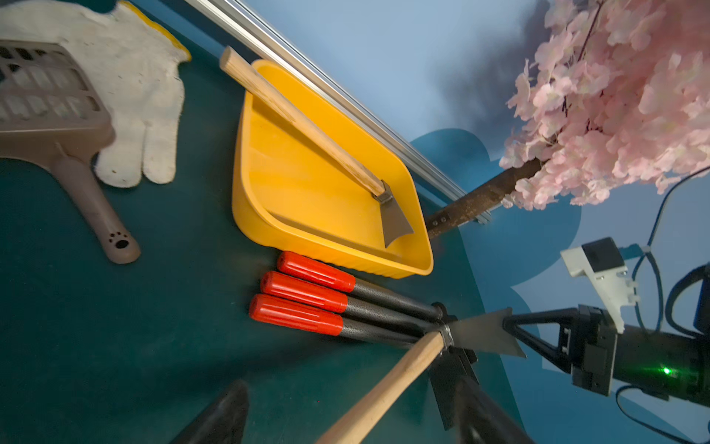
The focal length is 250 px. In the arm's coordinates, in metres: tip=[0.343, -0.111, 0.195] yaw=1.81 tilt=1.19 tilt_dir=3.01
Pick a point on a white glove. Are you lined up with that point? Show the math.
White glove: at (129, 56)
Going straight down, the gripper lands at: (203, 401)
Offset right in the image ≈ -0.162 m
Offset up in the image ≈ 0.284 m
Image right, in the arm's axes = (cos(yaw), sin(yaw)) = (cos(1.81), sin(1.81)) = (-0.237, 0.972)
Image up, in the arm's axes = (-sin(yaw), cos(yaw)) = (-0.972, -0.237)
Move = offset right × image right + offset up × image up = -0.162 × (-0.237, 0.972) + 0.284 × (-0.972, -0.237) = (-0.238, -0.225) m
Target = tip + move = (0.343, -0.111) + (-0.238, -0.225) = (0.105, -0.336) m
Distance to move = √((-0.238)² + (-0.225)²) = 0.328 m
Lined up (within 0.02 m)? 0.328 ≥ 0.02, so no
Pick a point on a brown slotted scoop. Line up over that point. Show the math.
Brown slotted scoop: at (55, 119)
Going straight down, the gripper lands at: (203, 401)
Offset right in the image ≈ -0.162 m
Offset up in the image ≈ 0.166 m
Image right, in the arm's axes = (cos(yaw), sin(yaw)) = (cos(1.81), sin(1.81)) = (-0.237, 0.972)
Image up, in the arm's axes = (-sin(yaw), cos(yaw)) = (-0.972, -0.237)
Move = offset right × image right + offset up × image up = -0.162 × (-0.237, 0.972) + 0.166 × (-0.972, -0.237) = (-0.123, -0.197) m
Target = tip + move = (0.343, -0.111) + (-0.123, -0.197) = (0.220, -0.308) m
Distance to move = √((-0.123)² + (-0.197)²) = 0.232 m
Lined up before the move (within 0.02 m)? 0.232 ≥ 0.02, so no
